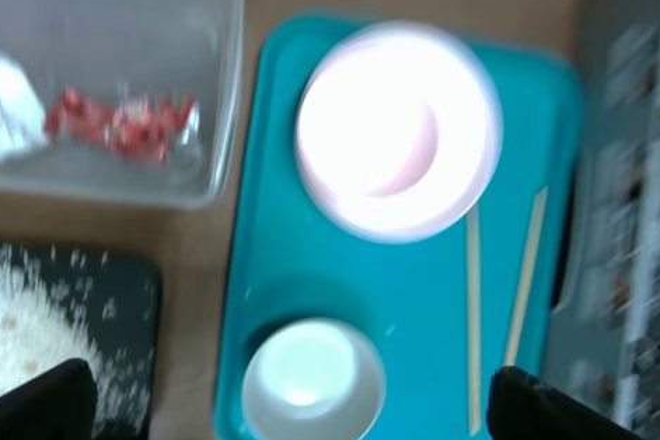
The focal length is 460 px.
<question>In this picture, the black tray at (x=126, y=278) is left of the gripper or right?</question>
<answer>Left</answer>
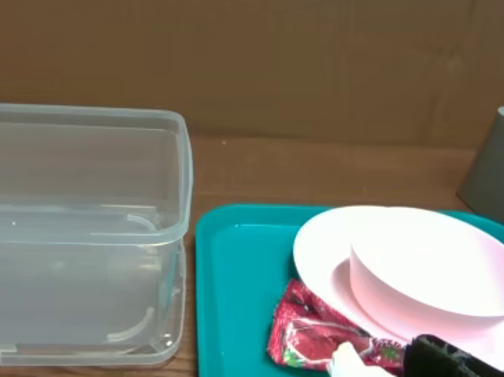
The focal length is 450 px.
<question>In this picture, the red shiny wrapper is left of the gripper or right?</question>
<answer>Right</answer>
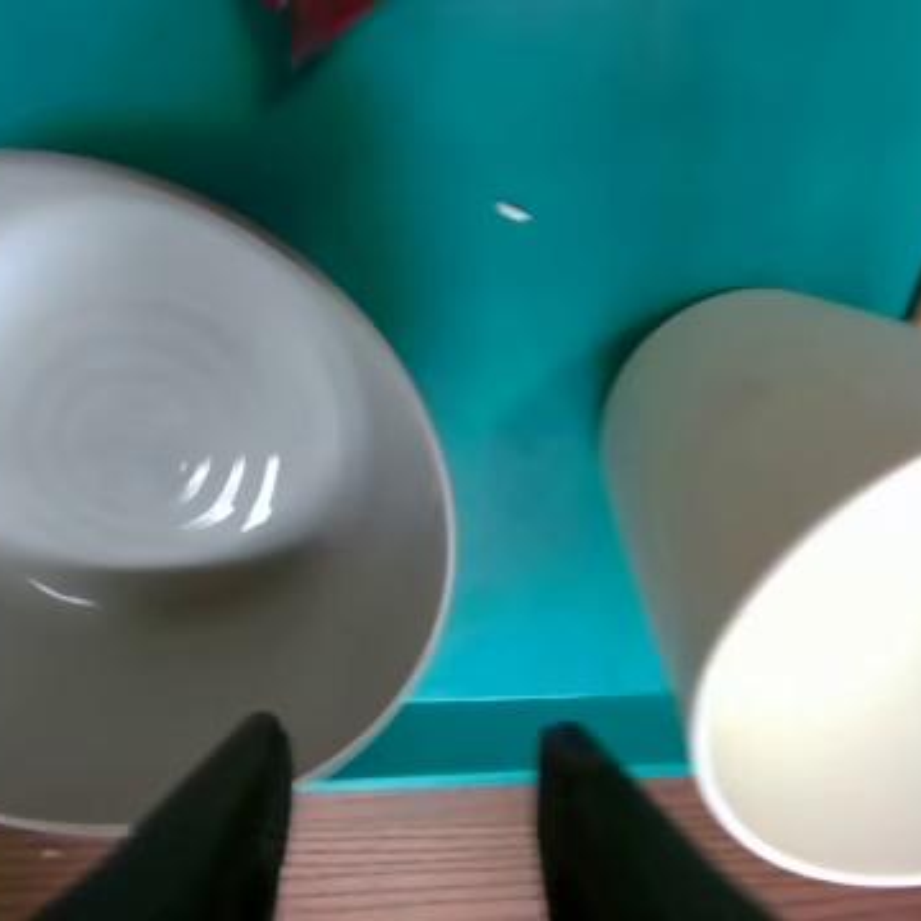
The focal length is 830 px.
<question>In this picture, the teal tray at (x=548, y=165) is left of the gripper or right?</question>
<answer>Right</answer>
